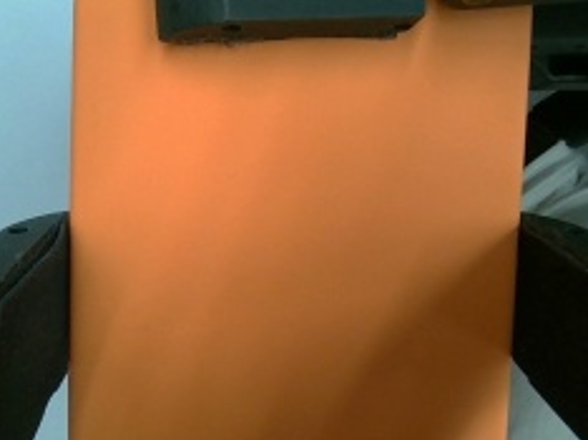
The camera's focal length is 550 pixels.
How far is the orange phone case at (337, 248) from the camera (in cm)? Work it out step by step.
Physical size ~ 6.9 cm
Edge pixels: (73, 243), (512, 252)
Apparent size = sqrt((512 - 73)**2 + (252 - 243)**2) = 439 px
Depth = focal length * physical size / apparent size = 550 * 6.9 / 439 = 8.6 cm
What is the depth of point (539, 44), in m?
0.107
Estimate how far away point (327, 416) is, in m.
0.085
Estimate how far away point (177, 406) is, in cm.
8.5
